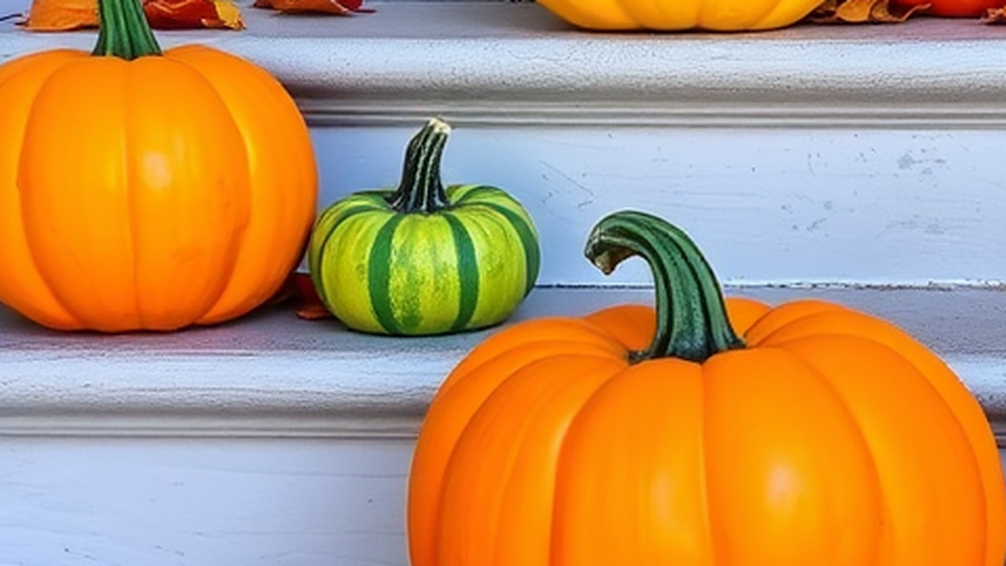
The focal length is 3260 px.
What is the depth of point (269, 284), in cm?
234.4
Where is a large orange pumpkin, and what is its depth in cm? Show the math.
Location: (707, 508)
Endpoints: (407, 495), (1004, 520)
Apparent size = √((1004 − 407)² + (520 − 495)²) = 598 px
Real size ≈ 34.8 cm
Distance from the camera = focal length × real size ÷ apparent size = 3260 × 34.8 ÷ 598 = 189.7 cm
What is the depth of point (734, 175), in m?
2.404
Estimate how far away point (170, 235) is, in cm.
222.5
